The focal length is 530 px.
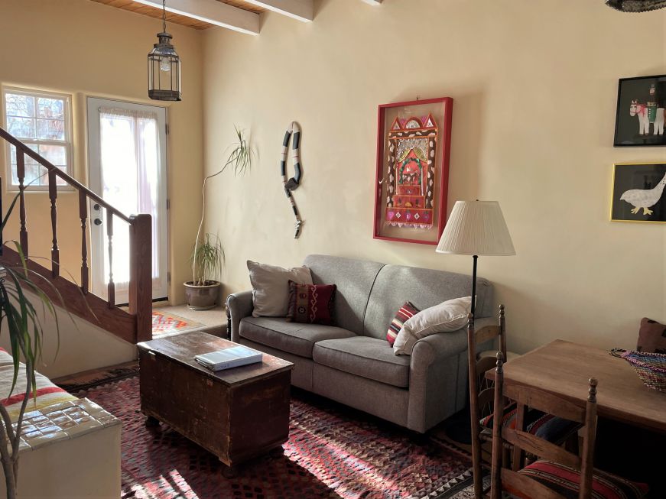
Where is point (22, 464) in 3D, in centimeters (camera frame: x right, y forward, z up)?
(-104, 177, -72)

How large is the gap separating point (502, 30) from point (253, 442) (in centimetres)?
294

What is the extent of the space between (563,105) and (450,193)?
3.06 ft

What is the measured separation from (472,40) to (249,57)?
2537 millimetres

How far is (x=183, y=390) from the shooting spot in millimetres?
2818

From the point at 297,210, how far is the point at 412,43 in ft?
5.87

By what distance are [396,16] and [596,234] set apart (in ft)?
7.15

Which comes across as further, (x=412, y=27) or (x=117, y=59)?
(x=117, y=59)

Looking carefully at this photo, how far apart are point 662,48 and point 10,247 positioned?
4210 mm

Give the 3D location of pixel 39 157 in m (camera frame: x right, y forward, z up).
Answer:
(-1.91, 3.43, 0.60)

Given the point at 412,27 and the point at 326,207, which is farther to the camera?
the point at 326,207

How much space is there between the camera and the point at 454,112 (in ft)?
12.2

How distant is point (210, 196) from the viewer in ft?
19.6

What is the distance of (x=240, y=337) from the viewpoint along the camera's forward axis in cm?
403

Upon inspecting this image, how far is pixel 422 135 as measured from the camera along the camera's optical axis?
3.87 m

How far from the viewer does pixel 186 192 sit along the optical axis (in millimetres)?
5941

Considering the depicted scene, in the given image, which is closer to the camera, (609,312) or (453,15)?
(609,312)

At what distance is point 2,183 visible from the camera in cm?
464

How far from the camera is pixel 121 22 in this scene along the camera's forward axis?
17.2 ft

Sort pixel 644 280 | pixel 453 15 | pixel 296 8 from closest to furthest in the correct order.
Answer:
pixel 644 280 < pixel 453 15 < pixel 296 8

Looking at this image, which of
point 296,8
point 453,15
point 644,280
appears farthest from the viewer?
point 296,8

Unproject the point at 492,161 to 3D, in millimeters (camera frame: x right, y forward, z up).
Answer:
(1073, 3551, 590)

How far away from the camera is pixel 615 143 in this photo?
9.83 ft
